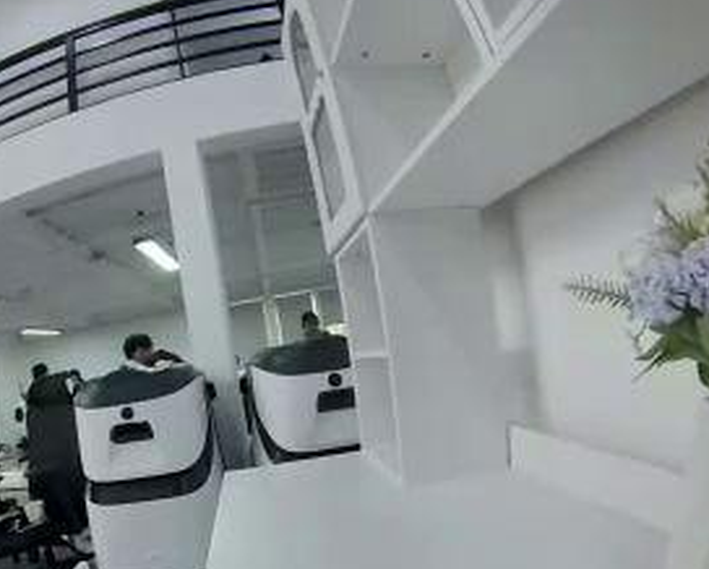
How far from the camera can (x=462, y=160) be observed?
0.581 metres

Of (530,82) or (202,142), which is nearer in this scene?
(530,82)

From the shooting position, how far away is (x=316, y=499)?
66.5 cm

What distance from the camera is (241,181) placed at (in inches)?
119.25

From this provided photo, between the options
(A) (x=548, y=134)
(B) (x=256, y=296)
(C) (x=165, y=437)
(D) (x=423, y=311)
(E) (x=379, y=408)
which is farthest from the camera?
(B) (x=256, y=296)

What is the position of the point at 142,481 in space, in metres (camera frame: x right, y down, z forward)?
(-0.745, 0.688, 1.140)

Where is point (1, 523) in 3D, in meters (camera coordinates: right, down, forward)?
(-1.577, 1.016, 1.076)

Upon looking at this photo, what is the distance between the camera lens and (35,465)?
138.0cm

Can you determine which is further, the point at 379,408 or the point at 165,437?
the point at 165,437

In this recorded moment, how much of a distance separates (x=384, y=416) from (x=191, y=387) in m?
0.816

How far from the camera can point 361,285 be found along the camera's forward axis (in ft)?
3.246

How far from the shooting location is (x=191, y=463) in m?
1.237

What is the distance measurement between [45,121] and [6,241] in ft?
4.185

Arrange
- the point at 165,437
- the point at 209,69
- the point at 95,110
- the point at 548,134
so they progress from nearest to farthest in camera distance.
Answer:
1. the point at 548,134
2. the point at 165,437
3. the point at 95,110
4. the point at 209,69

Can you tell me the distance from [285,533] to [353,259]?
0.651 metres

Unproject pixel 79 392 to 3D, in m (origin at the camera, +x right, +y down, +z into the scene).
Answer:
(-1.041, 0.370, 1.219)

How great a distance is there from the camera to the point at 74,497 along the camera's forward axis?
4.038 ft

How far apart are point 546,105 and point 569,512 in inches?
20.60

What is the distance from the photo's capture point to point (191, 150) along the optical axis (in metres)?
2.154

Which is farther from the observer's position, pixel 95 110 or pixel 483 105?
pixel 95 110

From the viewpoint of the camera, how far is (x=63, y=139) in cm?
203.3

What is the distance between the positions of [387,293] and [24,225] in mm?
3148

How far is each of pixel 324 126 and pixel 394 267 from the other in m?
0.403
